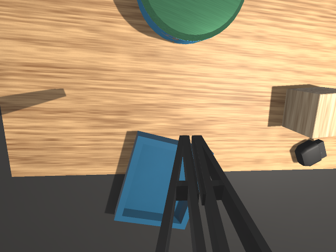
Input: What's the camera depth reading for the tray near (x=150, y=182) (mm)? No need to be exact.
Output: 224
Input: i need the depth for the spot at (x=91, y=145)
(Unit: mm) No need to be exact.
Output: 204
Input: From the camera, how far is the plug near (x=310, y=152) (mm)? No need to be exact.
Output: 234
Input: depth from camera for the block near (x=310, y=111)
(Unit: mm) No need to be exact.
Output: 194
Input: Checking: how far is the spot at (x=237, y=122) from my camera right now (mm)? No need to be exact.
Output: 224
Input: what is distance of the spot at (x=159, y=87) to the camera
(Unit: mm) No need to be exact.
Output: 199
